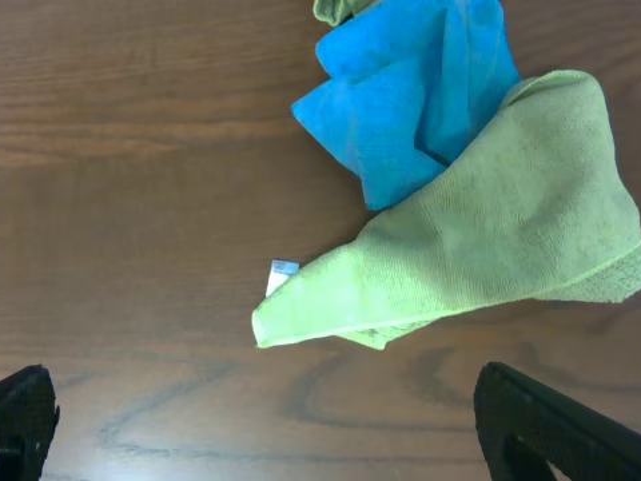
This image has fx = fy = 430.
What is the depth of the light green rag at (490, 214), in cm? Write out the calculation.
Real span ≈ 23.1 cm
Edges: (292, 276), (618, 176)
Span in pixels = √((618 - 292)² + (276 - 176)²) = 341 px
Distance from the camera = focal length · real span / span in pixels = 430 · 23.1 / 341 = 29.1 cm
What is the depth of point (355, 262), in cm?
30.1
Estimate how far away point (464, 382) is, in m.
0.309
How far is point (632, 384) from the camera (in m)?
0.300
